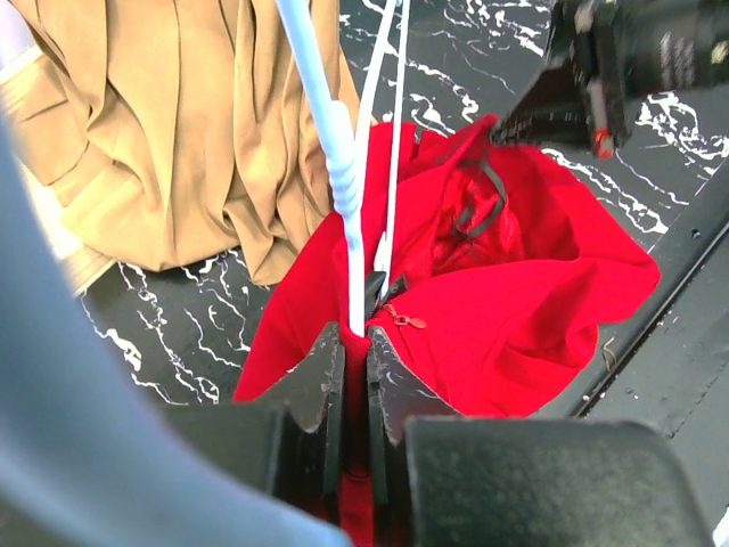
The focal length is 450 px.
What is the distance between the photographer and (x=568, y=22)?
244mm

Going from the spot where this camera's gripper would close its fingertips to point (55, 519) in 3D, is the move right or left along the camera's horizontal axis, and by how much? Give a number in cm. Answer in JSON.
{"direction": "left", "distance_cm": 1.9}

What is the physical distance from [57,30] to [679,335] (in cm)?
58.2

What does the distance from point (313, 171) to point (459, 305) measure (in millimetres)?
245

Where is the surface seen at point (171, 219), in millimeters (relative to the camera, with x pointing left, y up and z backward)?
(179, 54, -406)

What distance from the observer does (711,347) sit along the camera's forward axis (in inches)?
15.07

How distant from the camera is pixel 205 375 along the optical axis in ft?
1.335

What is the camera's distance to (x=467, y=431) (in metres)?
0.033

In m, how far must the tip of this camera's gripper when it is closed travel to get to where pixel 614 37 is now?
0.208

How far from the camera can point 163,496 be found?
0.098 ft

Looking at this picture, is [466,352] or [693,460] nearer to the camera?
[466,352]

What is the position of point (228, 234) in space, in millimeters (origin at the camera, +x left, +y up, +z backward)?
(133, 42, -429)

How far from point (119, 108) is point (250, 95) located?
0.476 feet

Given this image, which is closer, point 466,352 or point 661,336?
point 466,352

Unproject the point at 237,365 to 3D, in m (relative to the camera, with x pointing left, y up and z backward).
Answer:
(0.118, -0.080, -0.408)

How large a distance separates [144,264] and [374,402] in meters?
0.397

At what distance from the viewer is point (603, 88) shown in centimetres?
24.9

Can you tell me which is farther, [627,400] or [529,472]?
[627,400]

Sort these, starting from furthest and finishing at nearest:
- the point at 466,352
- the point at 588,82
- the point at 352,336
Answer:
the point at 588,82
the point at 466,352
the point at 352,336

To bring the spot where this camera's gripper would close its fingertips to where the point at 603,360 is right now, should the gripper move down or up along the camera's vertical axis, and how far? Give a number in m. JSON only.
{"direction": "down", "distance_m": 0.054}

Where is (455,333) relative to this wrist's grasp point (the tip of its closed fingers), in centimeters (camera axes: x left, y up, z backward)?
(-3.9, -0.4, -3.6)

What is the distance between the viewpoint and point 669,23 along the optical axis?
0.223 metres

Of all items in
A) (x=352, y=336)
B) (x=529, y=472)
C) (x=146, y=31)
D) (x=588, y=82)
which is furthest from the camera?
(x=146, y=31)

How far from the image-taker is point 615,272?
1.171 feet

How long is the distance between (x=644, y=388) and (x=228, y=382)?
1.197 ft

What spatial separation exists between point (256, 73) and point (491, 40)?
1.001 ft

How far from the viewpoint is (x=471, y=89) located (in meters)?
0.484
